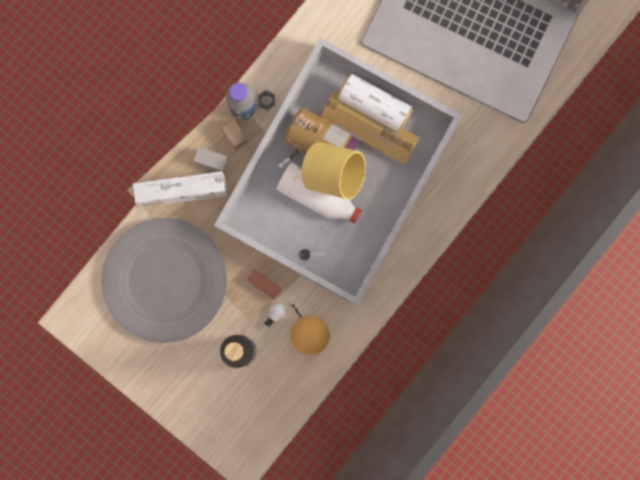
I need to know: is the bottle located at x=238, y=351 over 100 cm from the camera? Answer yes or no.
yes
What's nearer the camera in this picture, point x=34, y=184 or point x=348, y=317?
Point x=348, y=317 is the nearer one.
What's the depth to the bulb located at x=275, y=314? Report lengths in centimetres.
About 255 cm from the camera.
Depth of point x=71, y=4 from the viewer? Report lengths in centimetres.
Point x=71, y=4 sits about 340 cm away.
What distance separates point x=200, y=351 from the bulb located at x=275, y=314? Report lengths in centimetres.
They're about 16 cm apart.
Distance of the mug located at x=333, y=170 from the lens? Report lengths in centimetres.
242 cm.
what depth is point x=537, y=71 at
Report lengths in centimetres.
I'd estimate 260 cm.
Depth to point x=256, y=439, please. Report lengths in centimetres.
Estimated at 256 cm.
